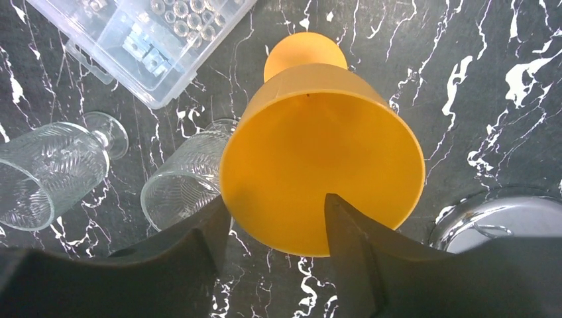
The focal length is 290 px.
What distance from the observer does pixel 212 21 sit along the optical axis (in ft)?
0.69

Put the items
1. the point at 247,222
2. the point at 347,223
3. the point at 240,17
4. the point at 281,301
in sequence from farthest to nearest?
the point at 281,301, the point at 240,17, the point at 247,222, the point at 347,223

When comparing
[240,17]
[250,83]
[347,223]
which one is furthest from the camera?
[250,83]

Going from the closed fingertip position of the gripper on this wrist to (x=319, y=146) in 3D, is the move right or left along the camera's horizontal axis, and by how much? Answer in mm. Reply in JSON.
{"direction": "right", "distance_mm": 26}

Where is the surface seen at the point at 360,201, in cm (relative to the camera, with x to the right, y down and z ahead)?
(4.1, 2.0, 14.9)

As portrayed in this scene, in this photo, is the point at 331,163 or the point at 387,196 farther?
the point at 331,163

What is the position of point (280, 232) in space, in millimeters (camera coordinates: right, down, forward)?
(0, 35, 143)

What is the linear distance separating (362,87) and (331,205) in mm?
52

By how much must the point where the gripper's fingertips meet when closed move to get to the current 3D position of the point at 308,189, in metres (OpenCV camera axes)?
(0.017, -0.003, 0.017)

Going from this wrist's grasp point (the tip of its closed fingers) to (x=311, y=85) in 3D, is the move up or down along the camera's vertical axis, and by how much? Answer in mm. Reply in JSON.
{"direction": "up", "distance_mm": 47}

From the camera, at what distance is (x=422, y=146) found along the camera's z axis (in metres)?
0.28

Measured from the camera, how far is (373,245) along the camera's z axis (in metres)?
0.08

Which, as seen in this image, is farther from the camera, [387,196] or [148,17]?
[148,17]

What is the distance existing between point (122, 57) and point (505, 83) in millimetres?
326

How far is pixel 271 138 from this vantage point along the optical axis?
0.18 m

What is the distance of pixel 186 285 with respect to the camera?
79 mm

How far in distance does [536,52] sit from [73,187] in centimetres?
39.4

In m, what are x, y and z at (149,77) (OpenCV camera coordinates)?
(-0.111, -0.070, 0.239)

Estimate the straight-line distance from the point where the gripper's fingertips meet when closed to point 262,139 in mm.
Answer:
39

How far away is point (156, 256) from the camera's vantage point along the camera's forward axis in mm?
67

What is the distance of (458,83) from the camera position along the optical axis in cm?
25.1

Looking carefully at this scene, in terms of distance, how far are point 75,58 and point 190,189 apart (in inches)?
7.66

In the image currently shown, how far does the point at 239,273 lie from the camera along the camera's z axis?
39.6cm

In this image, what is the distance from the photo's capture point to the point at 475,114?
263 millimetres

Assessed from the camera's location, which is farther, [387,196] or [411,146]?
[387,196]

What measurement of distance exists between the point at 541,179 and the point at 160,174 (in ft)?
1.17

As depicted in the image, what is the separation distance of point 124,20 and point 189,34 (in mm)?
52
